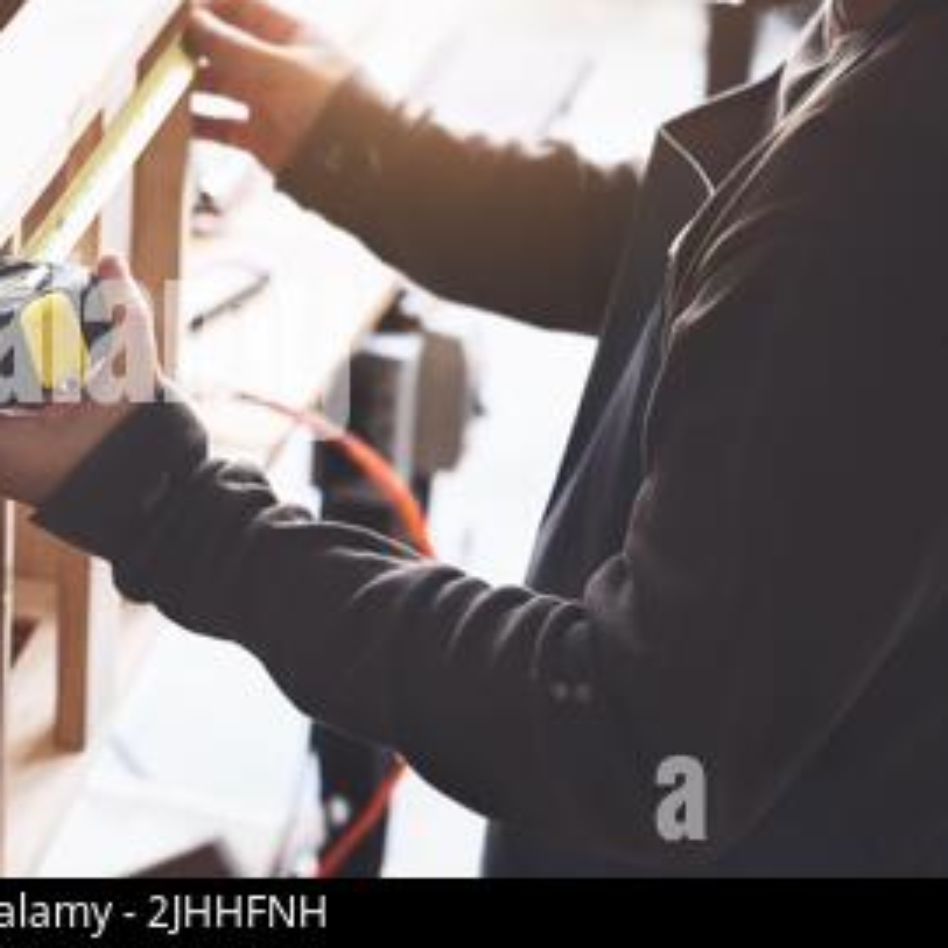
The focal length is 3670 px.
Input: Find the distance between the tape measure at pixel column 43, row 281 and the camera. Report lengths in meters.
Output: about 1.81 metres
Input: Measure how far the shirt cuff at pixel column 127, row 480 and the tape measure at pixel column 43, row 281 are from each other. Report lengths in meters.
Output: about 0.13 metres
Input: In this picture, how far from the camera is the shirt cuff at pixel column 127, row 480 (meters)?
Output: about 1.88 metres
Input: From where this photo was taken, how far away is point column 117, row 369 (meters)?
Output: about 1.88 metres
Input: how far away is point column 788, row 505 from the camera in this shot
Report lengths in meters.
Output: about 1.76 metres
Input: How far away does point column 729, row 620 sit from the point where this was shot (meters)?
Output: about 1.77 metres
